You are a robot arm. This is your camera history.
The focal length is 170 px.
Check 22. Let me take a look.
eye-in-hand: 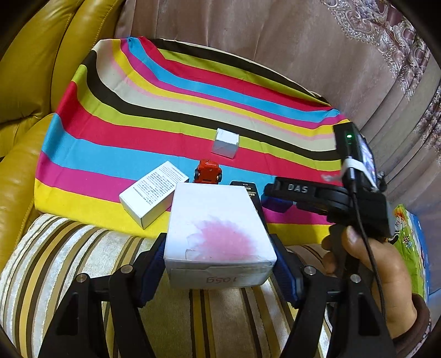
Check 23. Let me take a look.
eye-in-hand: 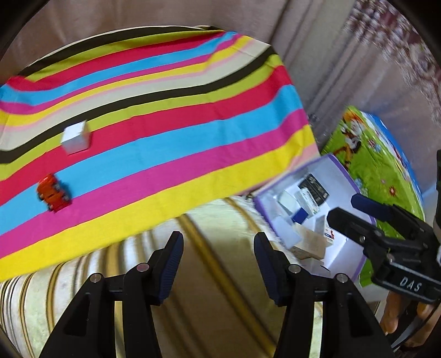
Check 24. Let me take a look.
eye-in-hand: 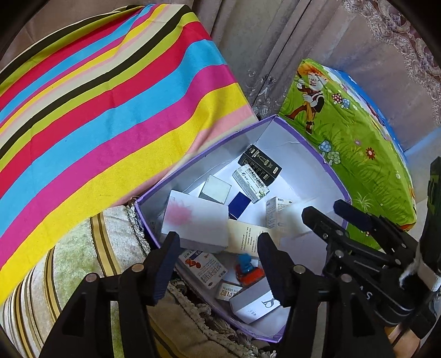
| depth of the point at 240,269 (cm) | 24 |
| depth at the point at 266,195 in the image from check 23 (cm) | 26 |
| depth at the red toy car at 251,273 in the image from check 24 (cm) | 23 |
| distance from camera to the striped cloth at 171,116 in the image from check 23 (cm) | 30 |
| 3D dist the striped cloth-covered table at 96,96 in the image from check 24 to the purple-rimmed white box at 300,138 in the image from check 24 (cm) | 39 |
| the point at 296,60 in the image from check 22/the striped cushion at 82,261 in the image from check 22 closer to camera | striped cushion at 82,261 in the image from check 22 |
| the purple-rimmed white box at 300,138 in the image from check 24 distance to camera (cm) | 29 |
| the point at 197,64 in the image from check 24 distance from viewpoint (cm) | 21 |
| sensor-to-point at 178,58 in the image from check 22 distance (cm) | 46 |
